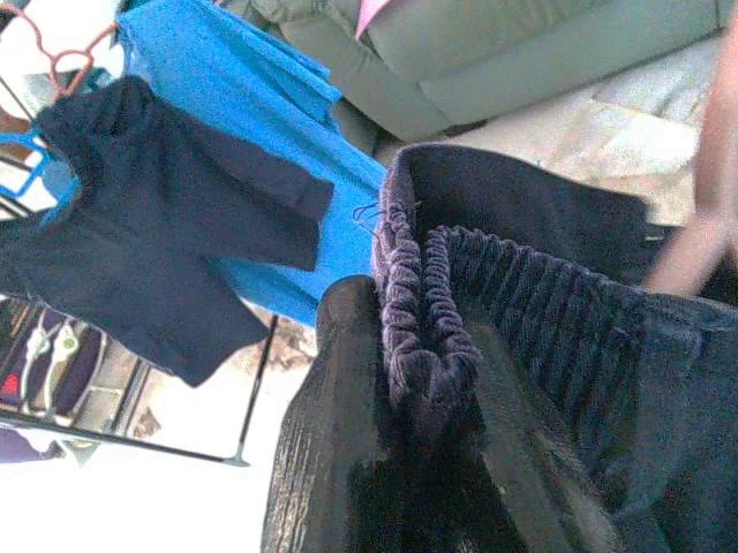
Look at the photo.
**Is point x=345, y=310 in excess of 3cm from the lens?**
yes

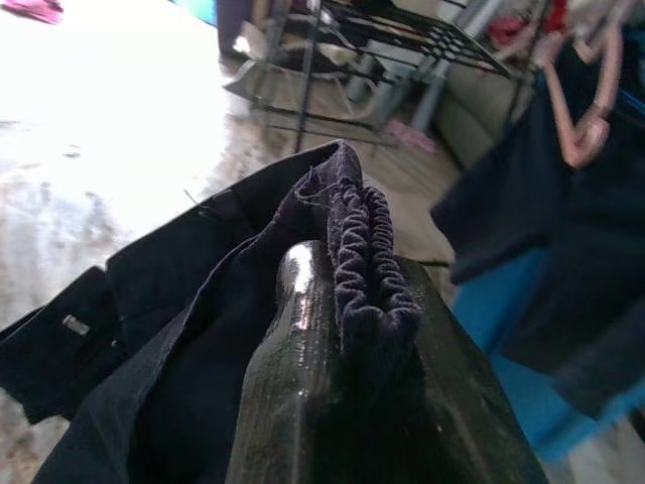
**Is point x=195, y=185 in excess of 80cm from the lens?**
yes

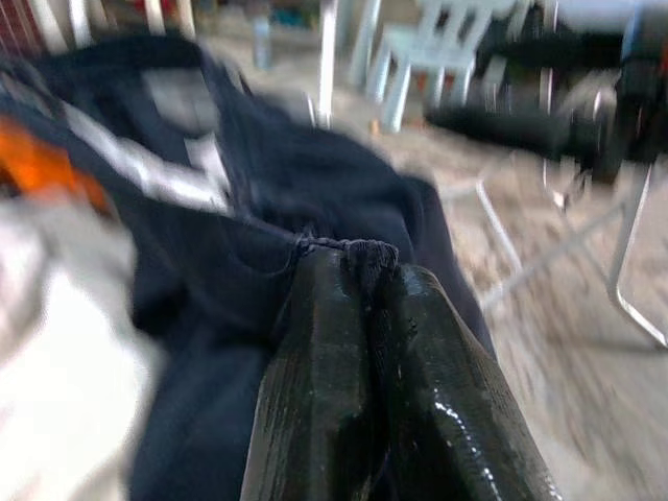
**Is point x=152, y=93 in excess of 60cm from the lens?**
no

